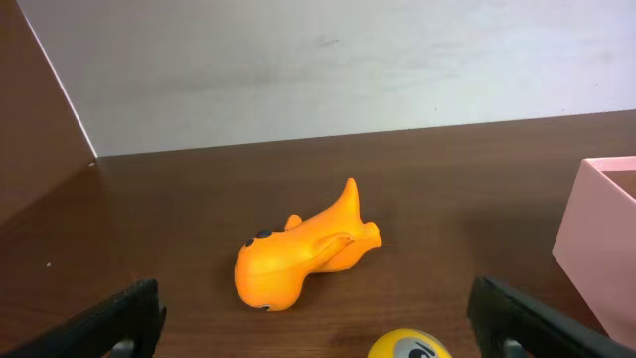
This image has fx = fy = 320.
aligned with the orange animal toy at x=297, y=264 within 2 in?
no
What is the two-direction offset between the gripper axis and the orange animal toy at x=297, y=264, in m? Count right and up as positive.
[-0.018, -0.113]
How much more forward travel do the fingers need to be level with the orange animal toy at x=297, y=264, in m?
0.144
